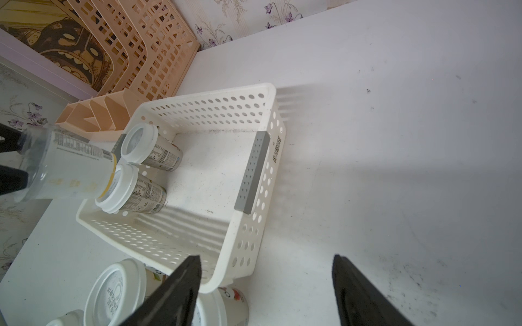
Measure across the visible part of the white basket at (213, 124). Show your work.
True span ≈ 22.0 cm
Opposite edges: (152, 266), (245, 86)
Span in the image = √((245 − 152)² + (266 − 86)²) = 203 px
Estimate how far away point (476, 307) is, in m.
0.14
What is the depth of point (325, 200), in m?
0.22
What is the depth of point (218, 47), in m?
0.51
